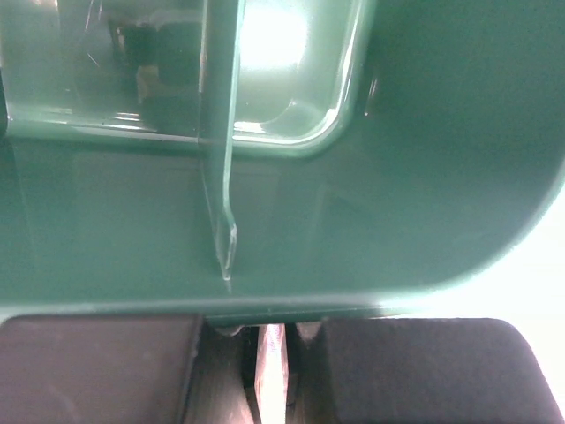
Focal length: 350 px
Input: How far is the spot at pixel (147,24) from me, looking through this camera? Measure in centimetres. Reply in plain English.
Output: Relative to the camera, the spot at pixel (147,24) sits at a depth of 10 centimetres.
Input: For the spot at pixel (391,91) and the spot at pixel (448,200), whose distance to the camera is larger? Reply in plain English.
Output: Of the two, the spot at pixel (391,91) and the spot at pixel (448,200), the farther is the spot at pixel (391,91).
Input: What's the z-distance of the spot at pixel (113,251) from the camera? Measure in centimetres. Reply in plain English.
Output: The picture puts the spot at pixel (113,251) at a depth of 7 centimetres.
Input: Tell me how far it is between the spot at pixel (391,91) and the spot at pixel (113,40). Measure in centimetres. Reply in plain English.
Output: The distance separating the spot at pixel (391,91) and the spot at pixel (113,40) is roughly 9 centimetres.
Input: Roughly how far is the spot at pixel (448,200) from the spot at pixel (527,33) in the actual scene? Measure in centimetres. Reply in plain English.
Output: The straight-line distance between the spot at pixel (448,200) and the spot at pixel (527,33) is 4 centimetres.
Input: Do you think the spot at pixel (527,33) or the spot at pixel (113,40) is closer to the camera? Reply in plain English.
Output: For the spot at pixel (527,33) versus the spot at pixel (113,40), closer to the camera is the spot at pixel (527,33).
